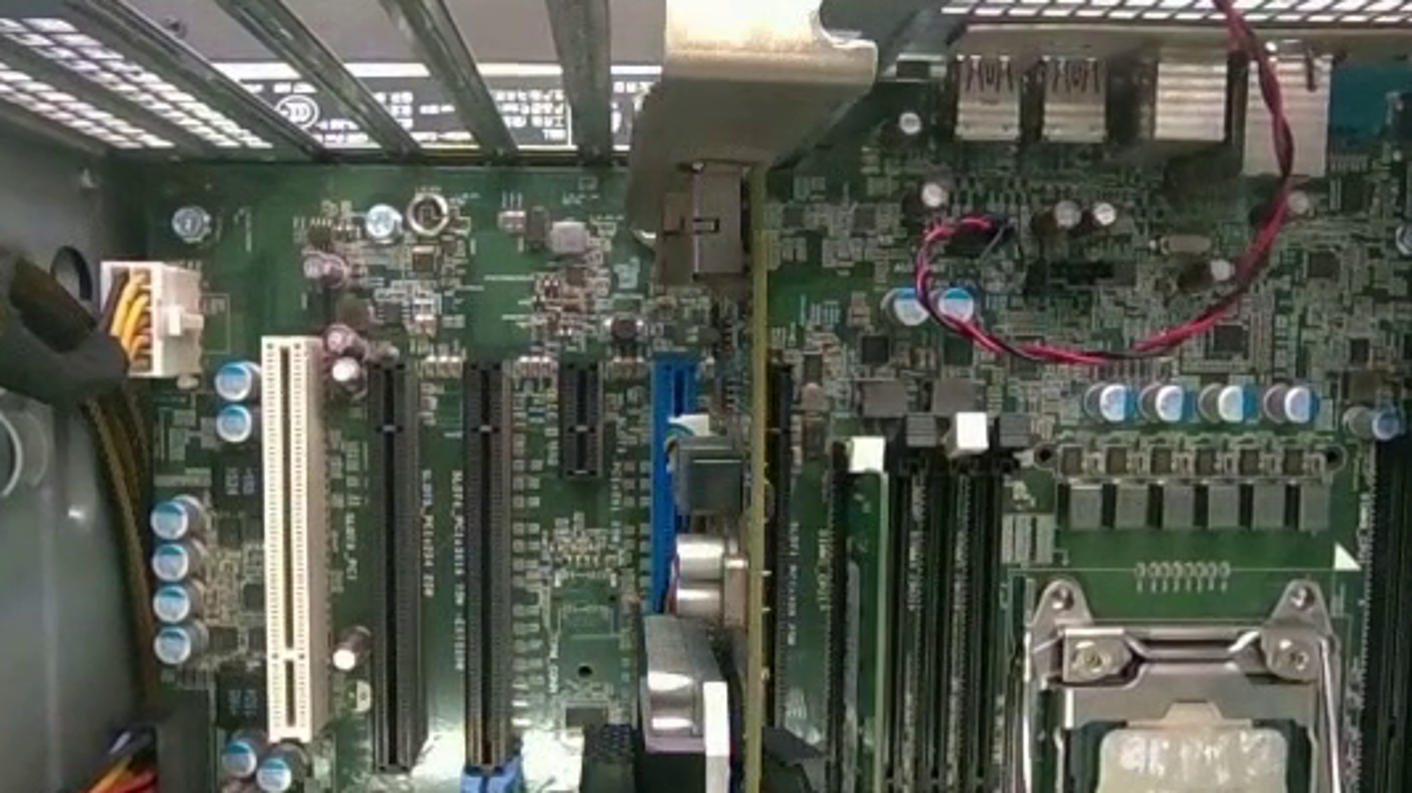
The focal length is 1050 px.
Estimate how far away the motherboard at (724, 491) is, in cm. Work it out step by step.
Actual size ≈ 27.6 cm
Opposite edges: (156, 448), (1379, 541)
Size in pixels = √((1379 - 156)² + (541 - 448)²) = 1227 px
Distance from the camera = focal length · actual size / size in pixels = 1050 · 27.6 / 1227 = 23.6 cm
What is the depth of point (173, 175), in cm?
22.4
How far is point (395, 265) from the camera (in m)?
0.227
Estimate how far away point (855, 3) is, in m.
0.121
